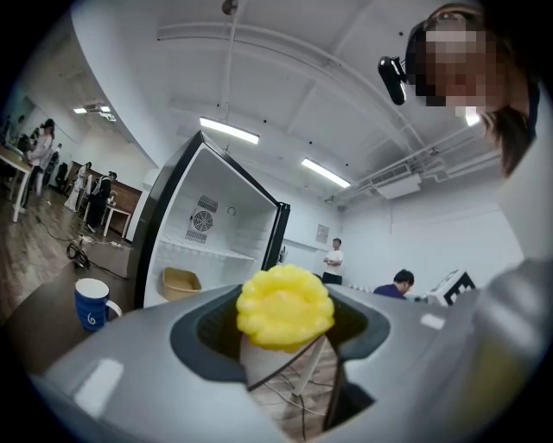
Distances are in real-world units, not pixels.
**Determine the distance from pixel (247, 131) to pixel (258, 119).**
About 0.58 metres.

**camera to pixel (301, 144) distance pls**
About 2.79 metres.

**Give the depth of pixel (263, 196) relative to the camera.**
About 0.49 metres.

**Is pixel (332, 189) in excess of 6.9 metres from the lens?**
No.

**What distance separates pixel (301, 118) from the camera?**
About 2.18 metres.

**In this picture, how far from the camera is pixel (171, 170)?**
About 0.23 metres.

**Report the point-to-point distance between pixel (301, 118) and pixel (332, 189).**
About 2.53 metres.

